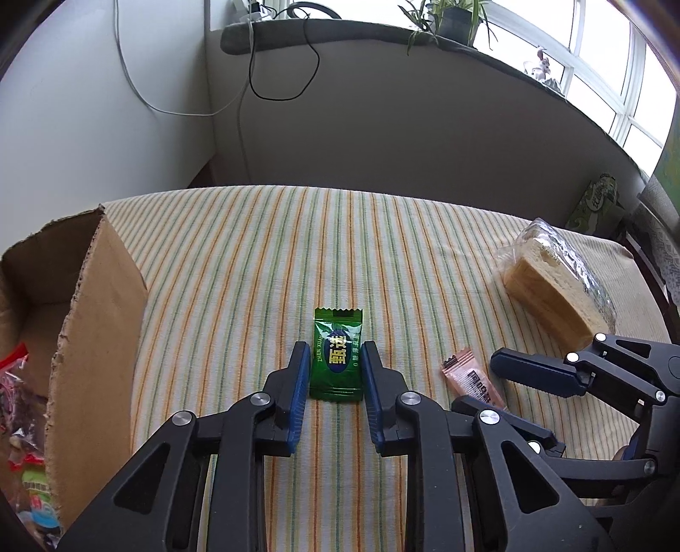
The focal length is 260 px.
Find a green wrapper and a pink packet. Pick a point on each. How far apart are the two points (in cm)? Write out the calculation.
Green wrapper: at (336, 376), depth ≈ 11.3 cm
Pink packet: at (463, 374), depth ≈ 11.9 cm
Gap across the image ≈ 6.7 cm
Depth gap = 11.9 - 11.3 = 0.6 cm
Total distance = sqrt(gap across the image^2 + depth gap^2) = sqrt(6.7^2 + 0.6^2) = 6.7 cm
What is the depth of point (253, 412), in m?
0.07
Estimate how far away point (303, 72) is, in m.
0.40
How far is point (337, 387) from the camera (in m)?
0.11
